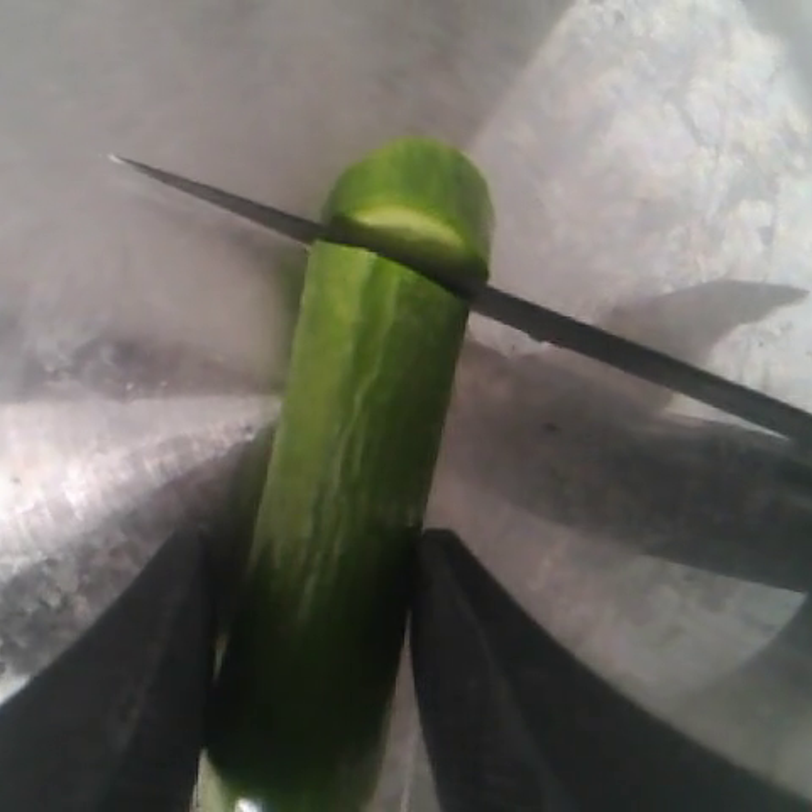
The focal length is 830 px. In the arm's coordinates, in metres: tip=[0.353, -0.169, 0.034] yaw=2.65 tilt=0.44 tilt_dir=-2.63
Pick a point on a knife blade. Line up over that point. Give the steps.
Knife blade: pixel (592, 339)
Going straight down, the gripper lands at: (297, 574)
Gap right in the picture ≈ 0.051 m
Gap up in the picture ≈ 0.038 m
Picture right, in the arm's axes = (cos(yaw), sin(yaw)) = (cos(2.65), sin(2.65)) = (-0.882, 0.472)
Picture up, in the arm's axes = (-sin(yaw), cos(yaw)) = (-0.472, -0.882)
Move = gap right * picture right + gap up * picture up = 0.051 * (-0.882, 0.472) + 0.038 * (-0.472, -0.882) = (-0.063, -0.009) m
Goal = tip + move = (0.353, -0.169) + (-0.063, -0.009) = (0.290, -0.178) m
Length of the move = sqrt((-0.063)^2 + (-0.009)^2) = 0.064 m
Lined up already (within 0.02 m)? 0.064 >= 0.02, so no
